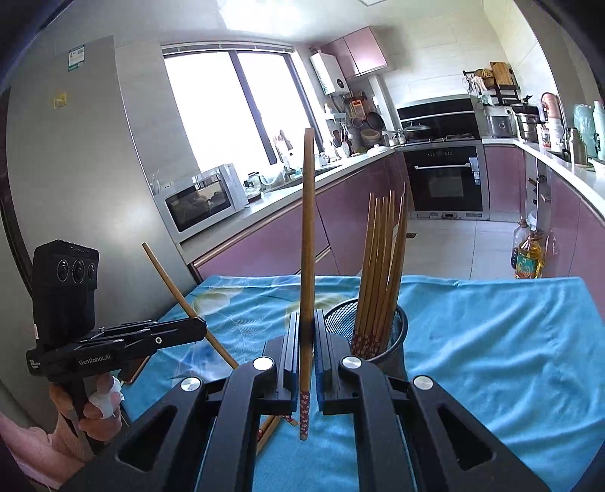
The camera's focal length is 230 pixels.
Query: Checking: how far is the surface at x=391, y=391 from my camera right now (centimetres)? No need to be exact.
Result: Somewhere near 7 cm.
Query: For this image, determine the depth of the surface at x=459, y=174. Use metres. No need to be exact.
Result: It's 1.69 m away.
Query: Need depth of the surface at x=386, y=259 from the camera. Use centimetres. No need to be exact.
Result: It's 21 cm away.
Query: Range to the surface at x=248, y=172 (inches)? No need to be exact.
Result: Depth: 66 in.
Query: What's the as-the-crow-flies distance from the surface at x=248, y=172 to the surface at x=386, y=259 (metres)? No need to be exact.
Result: About 1.71 m apart.
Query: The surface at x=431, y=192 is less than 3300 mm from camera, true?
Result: Yep
